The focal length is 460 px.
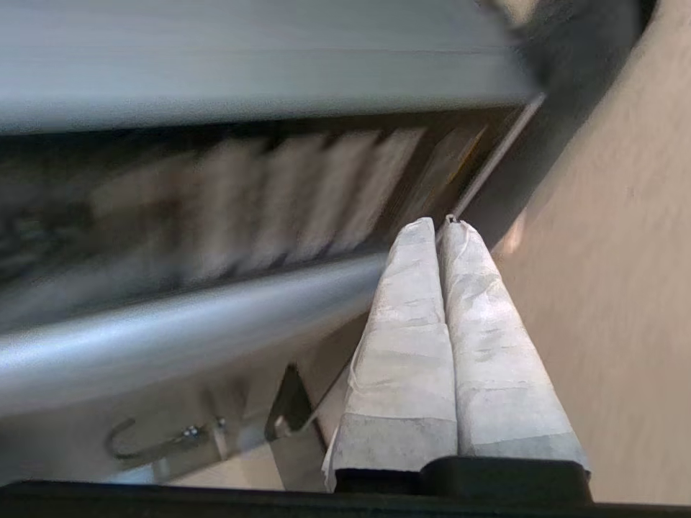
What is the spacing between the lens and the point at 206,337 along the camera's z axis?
0.183 m

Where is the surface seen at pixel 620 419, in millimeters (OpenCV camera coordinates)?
(127, 74, 201)

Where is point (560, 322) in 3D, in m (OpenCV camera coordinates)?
(0.106, 0.031, 0.220)

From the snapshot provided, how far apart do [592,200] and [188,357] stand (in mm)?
178

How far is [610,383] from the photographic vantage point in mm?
203

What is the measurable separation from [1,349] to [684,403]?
0.248m

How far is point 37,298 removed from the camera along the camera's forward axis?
0.151 metres

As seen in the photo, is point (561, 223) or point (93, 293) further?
point (561, 223)

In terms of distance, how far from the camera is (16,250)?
133mm

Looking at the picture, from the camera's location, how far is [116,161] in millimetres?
125

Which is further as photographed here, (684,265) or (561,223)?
(561,223)

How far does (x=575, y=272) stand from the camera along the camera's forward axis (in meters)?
0.207

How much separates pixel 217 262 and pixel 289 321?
0.132 feet

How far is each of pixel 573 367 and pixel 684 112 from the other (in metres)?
0.125

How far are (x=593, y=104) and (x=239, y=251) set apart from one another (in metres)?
0.152

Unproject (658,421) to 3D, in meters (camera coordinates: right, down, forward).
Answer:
(0.134, 0.069, 0.185)

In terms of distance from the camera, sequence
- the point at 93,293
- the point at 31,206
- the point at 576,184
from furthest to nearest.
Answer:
the point at 576,184 > the point at 93,293 > the point at 31,206

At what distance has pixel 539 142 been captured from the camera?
0.632 ft

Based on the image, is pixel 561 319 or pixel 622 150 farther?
pixel 561 319

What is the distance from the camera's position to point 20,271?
140mm

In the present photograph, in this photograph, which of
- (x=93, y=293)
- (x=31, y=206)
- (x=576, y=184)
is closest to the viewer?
(x=31, y=206)

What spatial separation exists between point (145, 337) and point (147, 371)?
0.015 meters

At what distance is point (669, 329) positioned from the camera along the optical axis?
0.567 feet
